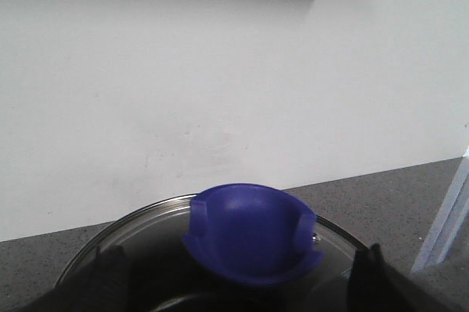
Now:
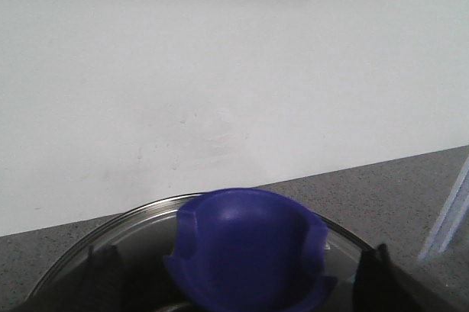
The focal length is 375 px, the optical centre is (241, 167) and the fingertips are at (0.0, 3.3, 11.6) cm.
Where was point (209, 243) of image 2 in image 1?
[217, 227]
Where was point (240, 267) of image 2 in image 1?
[243, 246]
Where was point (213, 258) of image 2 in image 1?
[220, 239]
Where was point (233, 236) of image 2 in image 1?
[237, 223]
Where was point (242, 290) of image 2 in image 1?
[244, 263]
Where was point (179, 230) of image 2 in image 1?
[193, 216]
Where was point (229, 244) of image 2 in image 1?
[233, 229]
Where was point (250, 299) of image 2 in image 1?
[251, 269]
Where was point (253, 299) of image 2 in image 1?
[254, 269]
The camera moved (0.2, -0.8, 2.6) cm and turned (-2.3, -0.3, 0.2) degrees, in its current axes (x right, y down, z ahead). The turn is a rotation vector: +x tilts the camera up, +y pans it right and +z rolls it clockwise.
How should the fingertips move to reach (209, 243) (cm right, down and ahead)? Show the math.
Same point in image 1: (217, 227)
Lens distortion: small
Corrected for the turn = (217, 227) rotated by (2.3, 0.3, -0.2) degrees = (219, 212)
Shift in y = 212 - 243 = -31 px
Pixels from centre = 212 - 167 = 45 px
Depth = (focal length * move down - pixels from centre * move ahead) / shift = (375 * (-0.8) - 45 * 2.6) / (-31) = (-300 - 117) / (-31) = -417 / (-31) = 13.5 cm
Right of the camera = (x - centre x) * depth / focal length = (209 - 241) * 13.5 / 375 = -1.2 cm
Down from the camera = (y - centre y) * depth / focal length = (243 - 167) * 13.5 / 375 = 2.7 cm
From the fingertips = (right, down, depth) - fingertips = (-1.2, 2.7, 13.5) - (0.0, 3.3, 11.6) = (-1.2, -0.6, 1.9) cm
Is that point where the fingertips would close? no
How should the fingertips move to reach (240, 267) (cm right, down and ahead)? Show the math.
Same point in image 1: (243, 246)
Lens distortion: small
Corrected for the turn = (243, 246) rotated by (2.3, 0.3, -0.2) degrees = (245, 230)
Shift in y = 230 - 267 = -37 px
Pixels from centre = 230 - 167 = 63 px
Depth = (focal length * move down - pixels from centre * move ahead) / shift = (375 * (-0.8) - 63 * 2.6) / (-37) = (-300 - 163.8) / (-37) = -463.8 / (-37) = 12.5 cm
Right of the camera = (x - centre x) * depth / focal length = (240 - 241) * 12.5 / 375 = 0.0 cm
Down from the camera = (y - centre y) * depth / focal length = (267 - 167) * 12.5 / 375 = 3.3 cm
From the fingertips = (right, down, depth) - fingertips = (0.0, 3.3, 12.5) - (0.0, 3.3, 11.6) = (0.0, 0.0, 0.9) cm
Is that point where the fingertips would close? maybe
